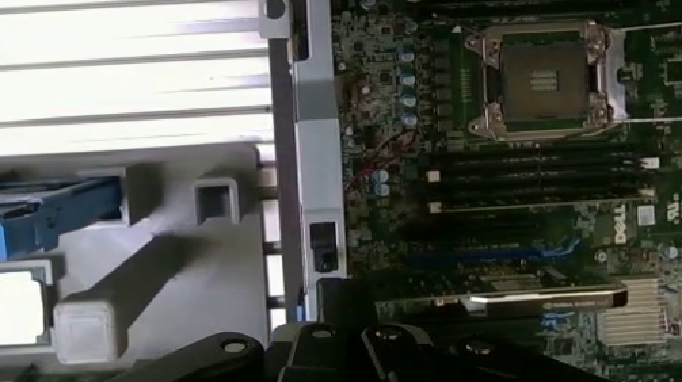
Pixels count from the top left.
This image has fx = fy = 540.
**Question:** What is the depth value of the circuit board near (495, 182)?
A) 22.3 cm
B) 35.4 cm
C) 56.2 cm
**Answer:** B) 35.4 cm

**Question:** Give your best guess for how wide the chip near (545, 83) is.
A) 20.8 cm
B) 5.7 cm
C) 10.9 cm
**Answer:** B) 5.7 cm

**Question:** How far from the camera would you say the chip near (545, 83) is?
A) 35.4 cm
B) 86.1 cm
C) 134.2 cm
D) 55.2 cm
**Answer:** A) 35.4 cm

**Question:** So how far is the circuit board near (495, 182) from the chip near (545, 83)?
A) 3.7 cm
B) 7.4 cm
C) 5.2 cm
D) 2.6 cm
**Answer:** B) 7.4 cm

